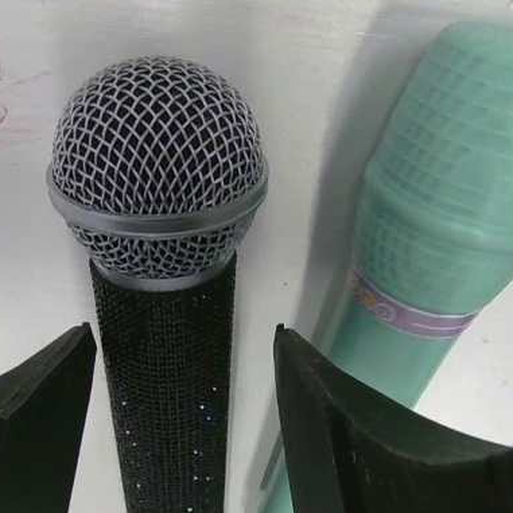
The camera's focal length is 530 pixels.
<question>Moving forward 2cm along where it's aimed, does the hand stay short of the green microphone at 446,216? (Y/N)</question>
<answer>N.</answer>
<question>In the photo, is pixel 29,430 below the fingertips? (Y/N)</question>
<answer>Y.</answer>
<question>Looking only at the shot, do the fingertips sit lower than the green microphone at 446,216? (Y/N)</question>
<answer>Y.</answer>
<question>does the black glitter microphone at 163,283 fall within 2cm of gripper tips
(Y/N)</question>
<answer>N.</answer>
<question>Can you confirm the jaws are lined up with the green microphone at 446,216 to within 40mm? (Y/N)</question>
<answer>N.</answer>
